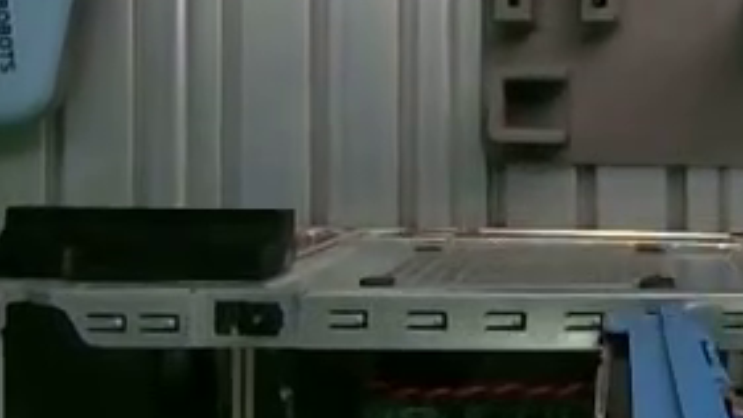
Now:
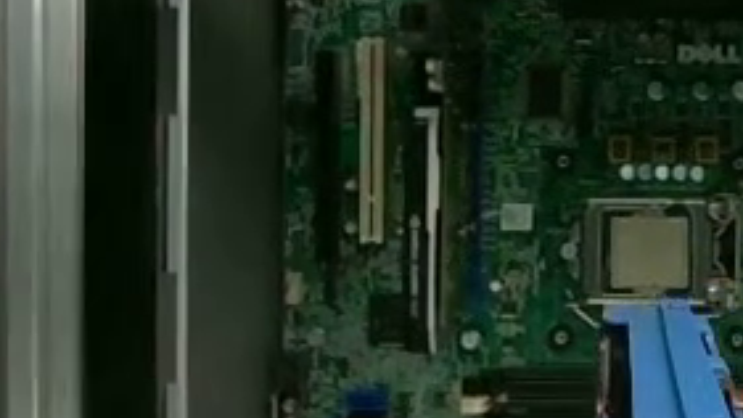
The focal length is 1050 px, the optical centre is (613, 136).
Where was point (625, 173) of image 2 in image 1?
out of view
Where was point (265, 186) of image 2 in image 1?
out of view
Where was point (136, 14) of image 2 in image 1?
out of view
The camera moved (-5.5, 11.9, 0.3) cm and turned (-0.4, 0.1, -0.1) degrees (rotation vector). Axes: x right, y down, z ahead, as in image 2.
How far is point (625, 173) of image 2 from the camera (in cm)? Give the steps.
Same point in image 1: out of view, so can't triangulate
Depth by eye ≈ 43.7 cm
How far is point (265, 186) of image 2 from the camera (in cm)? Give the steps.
Same point in image 1: out of view, so can't triangulate
Depth by eye ≈ 41.1 cm
